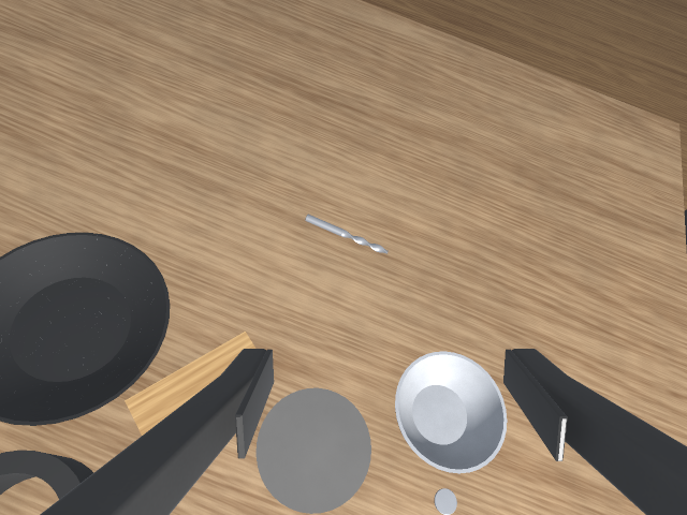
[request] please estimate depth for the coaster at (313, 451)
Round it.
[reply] ~15 inches
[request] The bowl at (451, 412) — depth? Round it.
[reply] ~16 inches
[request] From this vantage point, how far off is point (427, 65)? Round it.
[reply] ~26 inches
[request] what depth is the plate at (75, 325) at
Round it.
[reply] ~16 inches
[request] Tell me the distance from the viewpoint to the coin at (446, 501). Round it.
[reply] ~15 inches
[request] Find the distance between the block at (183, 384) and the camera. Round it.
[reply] ~14 inches
